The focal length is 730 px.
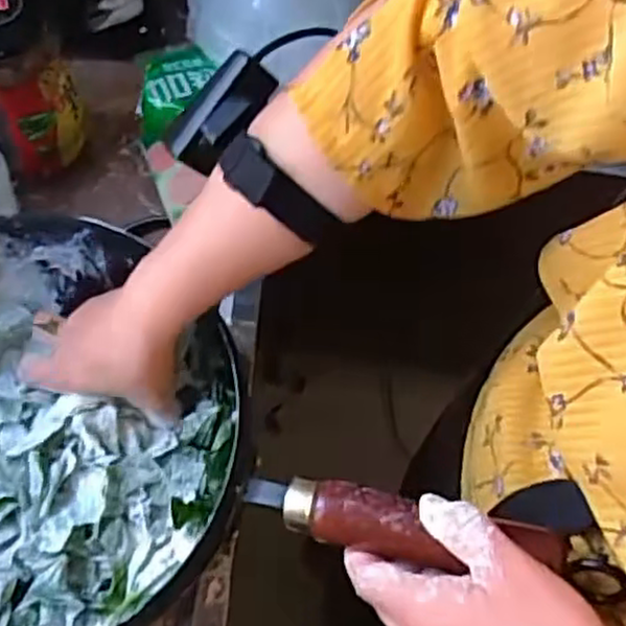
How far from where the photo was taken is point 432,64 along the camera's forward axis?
12.38 inches

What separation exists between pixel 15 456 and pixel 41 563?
6.7cm

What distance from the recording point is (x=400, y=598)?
13.12 inches

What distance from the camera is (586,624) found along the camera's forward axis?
0.994 feet

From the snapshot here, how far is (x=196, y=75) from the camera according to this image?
1.985ft

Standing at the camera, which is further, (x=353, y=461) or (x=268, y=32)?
(x=353, y=461)

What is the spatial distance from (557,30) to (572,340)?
0.420 feet

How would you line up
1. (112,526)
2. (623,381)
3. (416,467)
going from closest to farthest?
1. (623,381)
2. (112,526)
3. (416,467)

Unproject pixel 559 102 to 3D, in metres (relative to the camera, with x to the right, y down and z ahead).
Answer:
(0.092, -0.080, 0.288)

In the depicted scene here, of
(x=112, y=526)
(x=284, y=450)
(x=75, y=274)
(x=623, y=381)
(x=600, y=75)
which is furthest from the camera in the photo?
(x=284, y=450)

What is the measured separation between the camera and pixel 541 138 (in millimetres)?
302

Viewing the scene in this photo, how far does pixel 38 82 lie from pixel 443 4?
0.322 metres

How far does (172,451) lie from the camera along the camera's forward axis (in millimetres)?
452

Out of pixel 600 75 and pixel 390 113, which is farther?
pixel 390 113

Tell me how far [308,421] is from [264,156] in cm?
102.3

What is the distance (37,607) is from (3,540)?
1.94 inches

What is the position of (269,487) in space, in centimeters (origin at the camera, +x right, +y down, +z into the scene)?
(-2.4, 9.1, 38.7)

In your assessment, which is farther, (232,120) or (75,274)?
(75,274)

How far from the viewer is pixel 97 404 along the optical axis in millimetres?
452

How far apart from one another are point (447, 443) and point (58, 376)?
1.800ft

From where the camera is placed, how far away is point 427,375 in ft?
4.391

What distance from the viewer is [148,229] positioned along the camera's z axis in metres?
0.572

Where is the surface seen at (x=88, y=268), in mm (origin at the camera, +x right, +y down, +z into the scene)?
(-164, -33, 512)
